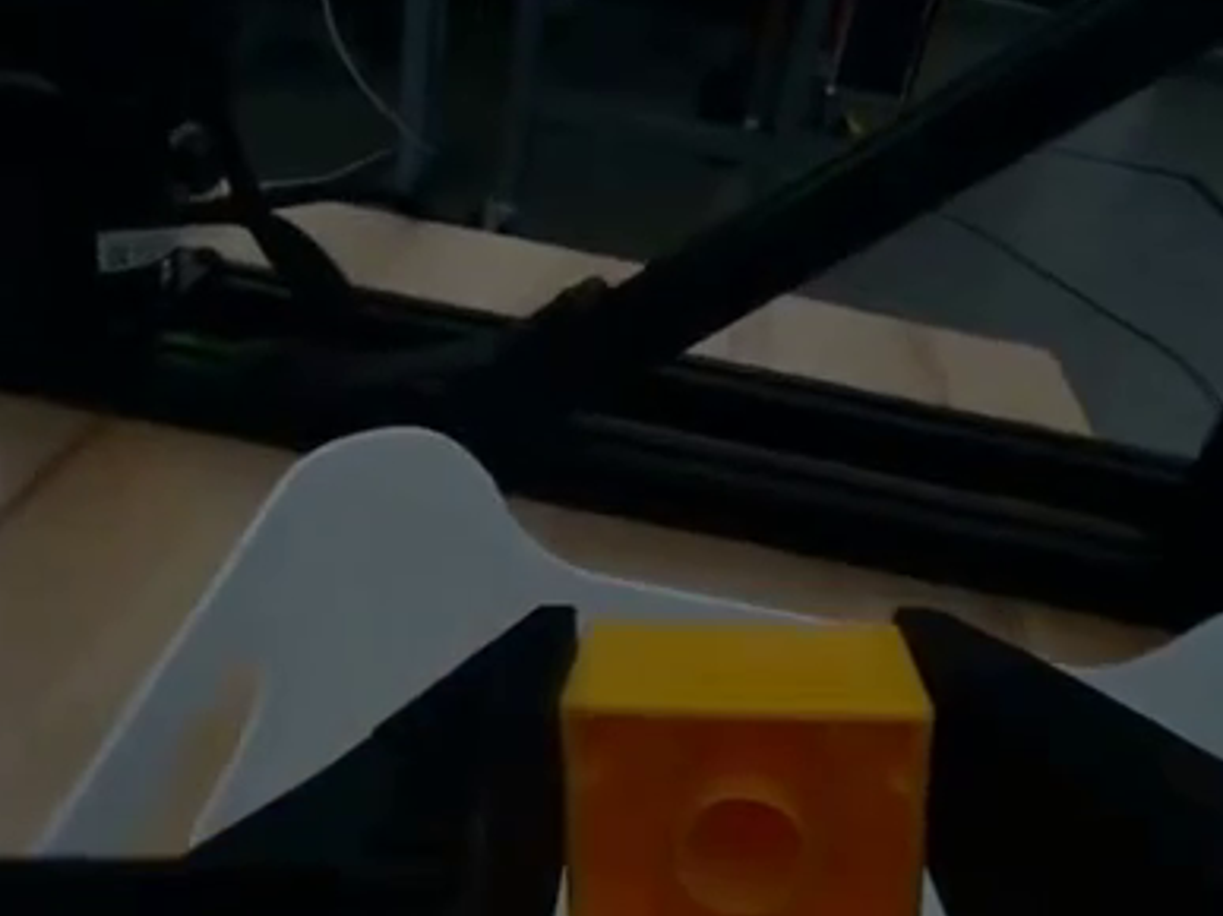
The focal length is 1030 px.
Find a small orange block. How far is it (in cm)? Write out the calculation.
Position in the image: (747, 728)
Edge pixels: (568, 820), (922, 825)
Size in the image = sqrt((922 - 568)^2 + (825 - 820)^2) = 354 px
Actual size: about 2.9 cm
Depth = focal length * actual size / size in the image = 1030 * 2.9 / 354 = 8.4 cm
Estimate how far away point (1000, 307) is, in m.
2.38
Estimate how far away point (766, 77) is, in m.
2.79
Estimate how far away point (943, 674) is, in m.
0.09
